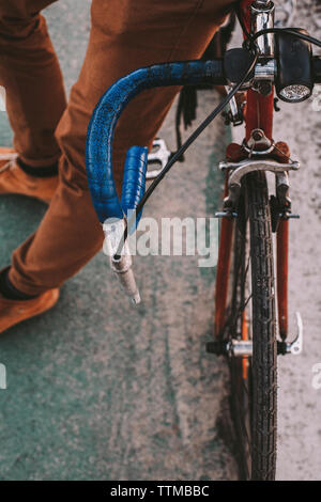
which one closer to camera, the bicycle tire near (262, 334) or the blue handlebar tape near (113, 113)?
The blue handlebar tape
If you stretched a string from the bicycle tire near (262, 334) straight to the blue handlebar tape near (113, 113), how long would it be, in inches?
16.8 in
